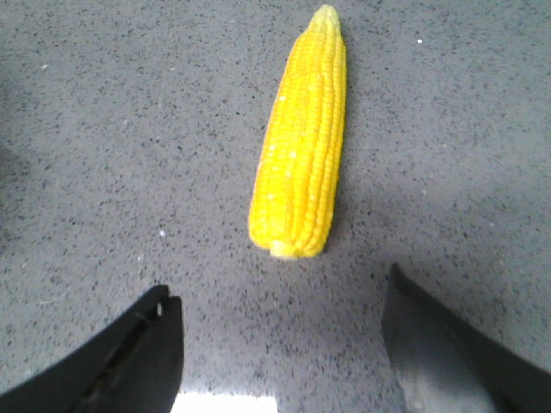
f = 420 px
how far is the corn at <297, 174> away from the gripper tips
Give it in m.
0.145 meters.
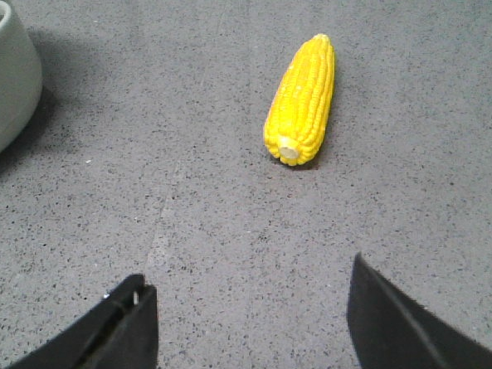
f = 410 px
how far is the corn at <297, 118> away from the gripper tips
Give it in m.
0.242 meters.
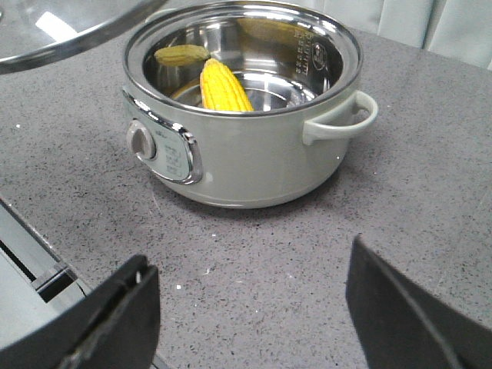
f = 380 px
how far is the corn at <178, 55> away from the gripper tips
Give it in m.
0.380 meters.
